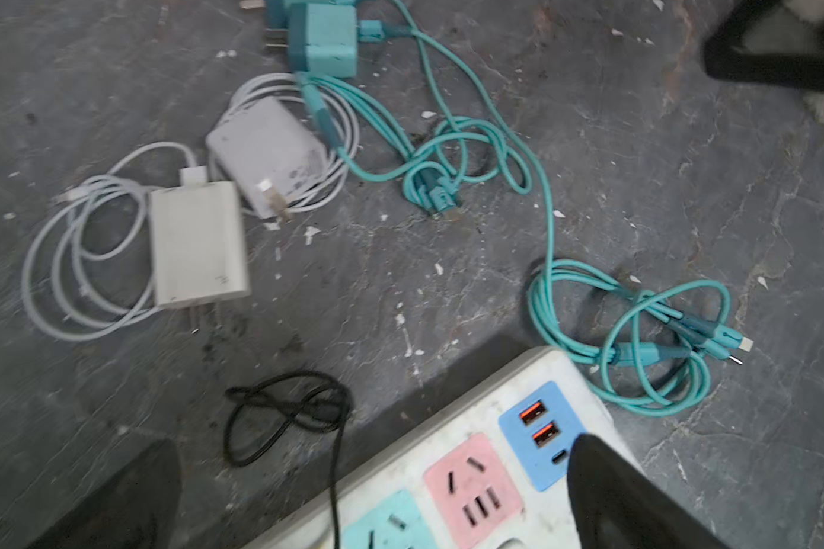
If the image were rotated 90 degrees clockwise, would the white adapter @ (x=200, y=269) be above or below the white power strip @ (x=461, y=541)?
Above
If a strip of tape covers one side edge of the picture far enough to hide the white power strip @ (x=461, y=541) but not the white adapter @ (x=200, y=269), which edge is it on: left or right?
Right
